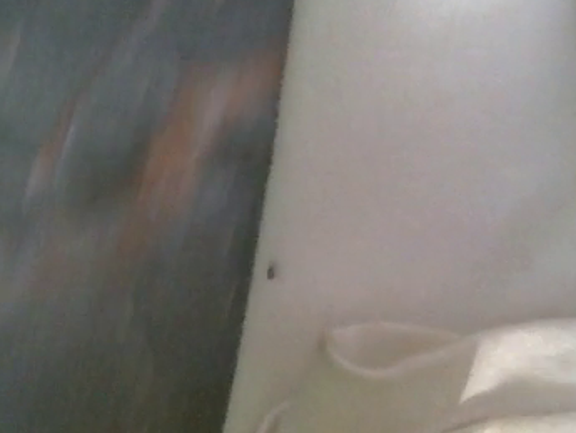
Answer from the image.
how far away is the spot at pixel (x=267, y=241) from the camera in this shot 8.9cm
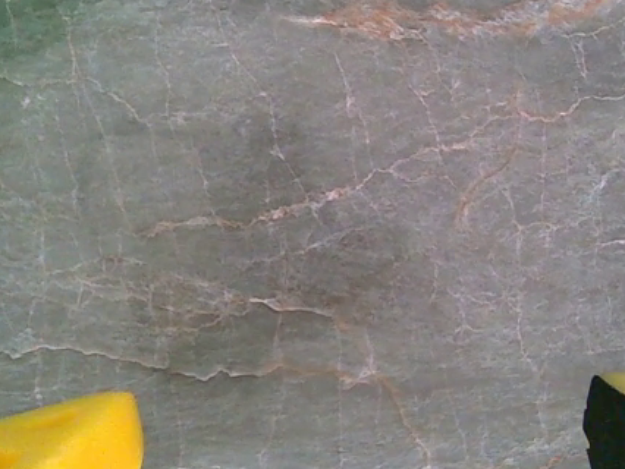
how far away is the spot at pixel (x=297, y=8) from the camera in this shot 15.5cm
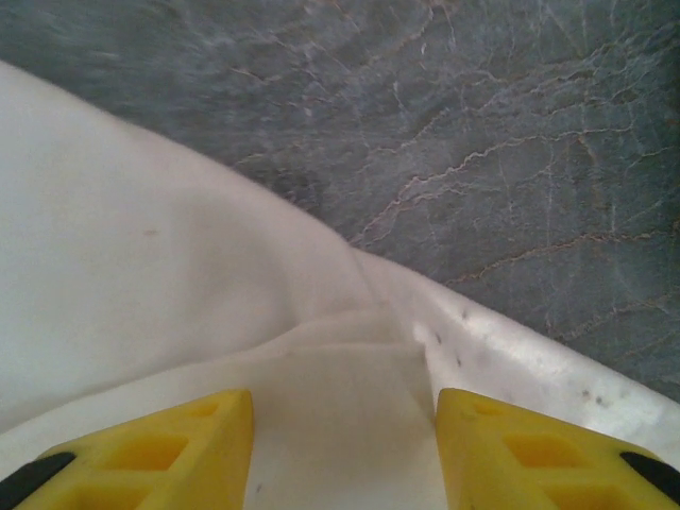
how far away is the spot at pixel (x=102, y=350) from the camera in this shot 11.2cm
